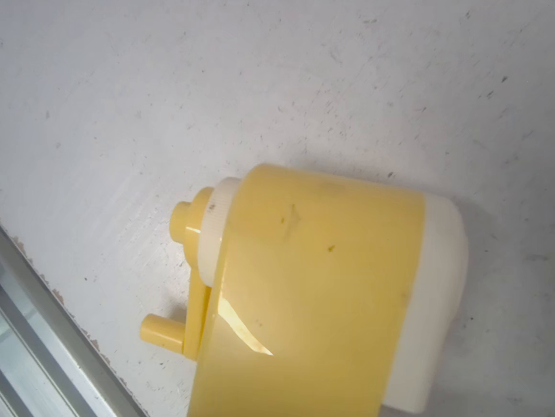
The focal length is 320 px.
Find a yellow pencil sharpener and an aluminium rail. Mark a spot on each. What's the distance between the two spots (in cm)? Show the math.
Yellow pencil sharpener: pixel (309, 319), depth ≈ 8.0 cm
Aluminium rail: pixel (29, 291), depth ≈ 15.7 cm
Difference in the image plane ≈ 11.9 cm
Depth difference = 15.7 - 8.0 = 7.7 cm
Total distance = √(difference in the image plane² + depth difference²) = √(11.9² + 7.7²) = 14.2 cm
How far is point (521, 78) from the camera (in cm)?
10.8
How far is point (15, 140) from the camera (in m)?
0.15
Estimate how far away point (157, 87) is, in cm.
13.7
